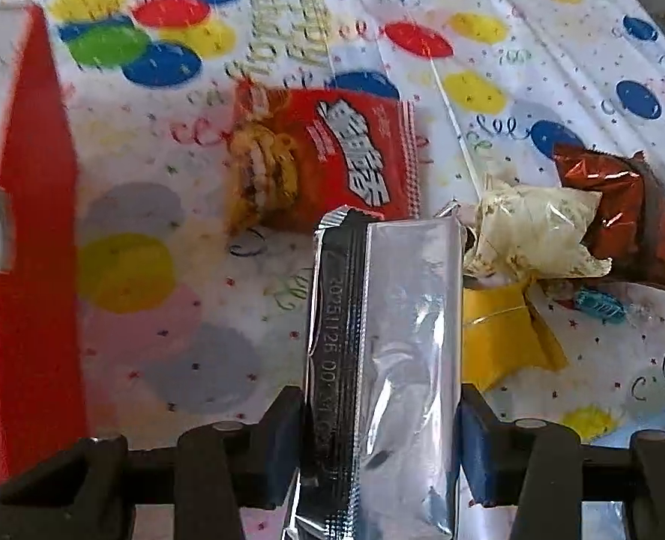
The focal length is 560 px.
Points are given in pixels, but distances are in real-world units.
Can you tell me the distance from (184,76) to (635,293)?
1.005 feet

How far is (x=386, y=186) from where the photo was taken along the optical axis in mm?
284

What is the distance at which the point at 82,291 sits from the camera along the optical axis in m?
0.247

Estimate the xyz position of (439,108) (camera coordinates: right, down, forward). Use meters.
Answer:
(0.067, -0.103, 0.344)

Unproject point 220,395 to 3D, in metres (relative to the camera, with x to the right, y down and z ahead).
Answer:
(-0.049, 0.055, 0.239)

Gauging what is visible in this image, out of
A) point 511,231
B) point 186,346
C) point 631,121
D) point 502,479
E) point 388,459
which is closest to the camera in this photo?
point 502,479

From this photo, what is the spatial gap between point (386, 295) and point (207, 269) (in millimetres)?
139

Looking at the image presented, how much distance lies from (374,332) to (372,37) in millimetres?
280

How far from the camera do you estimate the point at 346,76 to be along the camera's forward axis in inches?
13.46

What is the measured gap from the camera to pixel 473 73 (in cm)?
36.8

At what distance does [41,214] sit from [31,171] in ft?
0.061

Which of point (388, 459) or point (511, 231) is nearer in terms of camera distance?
point (388, 459)

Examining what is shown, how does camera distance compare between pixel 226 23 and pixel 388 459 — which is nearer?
pixel 388 459

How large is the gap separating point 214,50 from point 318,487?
0.286 metres

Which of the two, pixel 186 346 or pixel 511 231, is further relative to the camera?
pixel 511 231

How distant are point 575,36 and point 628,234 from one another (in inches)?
9.82

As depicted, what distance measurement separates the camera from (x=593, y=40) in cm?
43.1

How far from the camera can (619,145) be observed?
369 mm

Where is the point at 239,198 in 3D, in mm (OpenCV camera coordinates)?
(-43, -33, 256)

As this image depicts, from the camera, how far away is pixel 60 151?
9.00 inches

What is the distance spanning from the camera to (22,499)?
0.236ft

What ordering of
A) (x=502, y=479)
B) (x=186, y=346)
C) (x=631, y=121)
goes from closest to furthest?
(x=502, y=479) → (x=186, y=346) → (x=631, y=121)

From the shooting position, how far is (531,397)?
0.266 metres
